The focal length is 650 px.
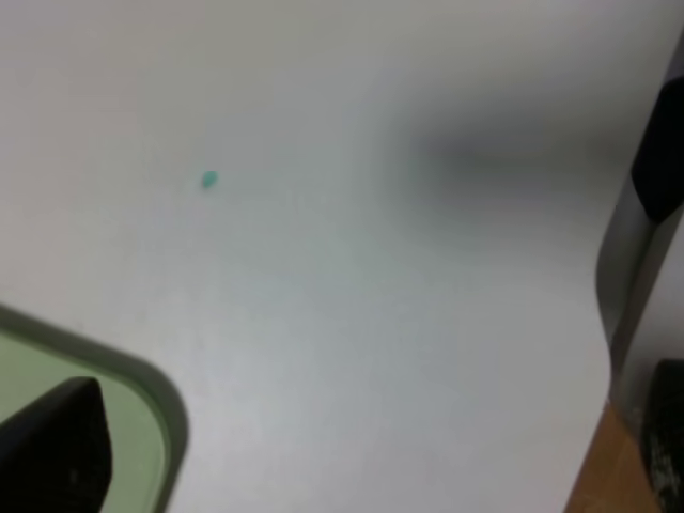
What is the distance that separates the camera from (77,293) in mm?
283

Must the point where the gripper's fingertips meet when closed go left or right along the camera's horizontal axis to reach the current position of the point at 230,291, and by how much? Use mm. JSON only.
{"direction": "left", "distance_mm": 54}

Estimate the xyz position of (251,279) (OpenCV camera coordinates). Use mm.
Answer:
(-41, 8, 276)

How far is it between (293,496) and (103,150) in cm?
16.9

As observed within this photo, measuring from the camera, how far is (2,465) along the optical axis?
0.094 metres

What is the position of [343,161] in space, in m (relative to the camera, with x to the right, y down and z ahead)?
(-0.002, -0.041, 0.267)

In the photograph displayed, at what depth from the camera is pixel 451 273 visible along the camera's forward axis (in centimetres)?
26.7

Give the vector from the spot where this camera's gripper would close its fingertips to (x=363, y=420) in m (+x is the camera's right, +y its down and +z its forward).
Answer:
(0.004, 0.038, 0.153)

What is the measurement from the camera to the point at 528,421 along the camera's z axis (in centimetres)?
27.0

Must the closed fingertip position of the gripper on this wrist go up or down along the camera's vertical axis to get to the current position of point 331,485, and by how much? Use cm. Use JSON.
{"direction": "down", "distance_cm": 6.7}

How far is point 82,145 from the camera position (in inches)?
10.87

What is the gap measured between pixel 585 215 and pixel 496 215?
35mm

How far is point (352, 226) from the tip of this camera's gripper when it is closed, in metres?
0.152

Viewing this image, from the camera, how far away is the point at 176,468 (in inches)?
11.27

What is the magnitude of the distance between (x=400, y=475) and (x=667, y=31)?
0.681 feet

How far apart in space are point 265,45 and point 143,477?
194mm

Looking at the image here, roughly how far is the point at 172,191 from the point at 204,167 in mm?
17

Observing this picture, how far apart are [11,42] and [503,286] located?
22.9 centimetres

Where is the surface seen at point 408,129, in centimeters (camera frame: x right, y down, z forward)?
(2.5, -5.3, 26.3)

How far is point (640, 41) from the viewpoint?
0.827ft

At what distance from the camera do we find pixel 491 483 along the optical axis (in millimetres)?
274

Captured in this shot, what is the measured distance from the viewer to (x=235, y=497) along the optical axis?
286 mm
